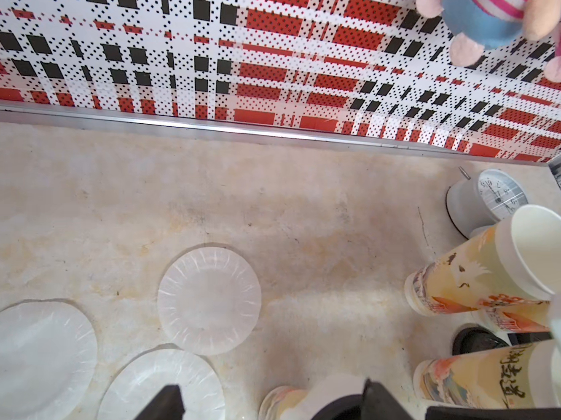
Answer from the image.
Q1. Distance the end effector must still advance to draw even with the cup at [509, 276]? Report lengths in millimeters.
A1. 152

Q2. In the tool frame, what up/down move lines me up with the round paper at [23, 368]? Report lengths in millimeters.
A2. 140 down

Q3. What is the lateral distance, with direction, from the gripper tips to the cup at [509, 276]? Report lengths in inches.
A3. 8 to the right

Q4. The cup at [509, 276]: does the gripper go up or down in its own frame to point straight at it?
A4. down

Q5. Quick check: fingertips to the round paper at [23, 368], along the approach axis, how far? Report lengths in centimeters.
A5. 13

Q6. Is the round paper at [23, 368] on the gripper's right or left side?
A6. left

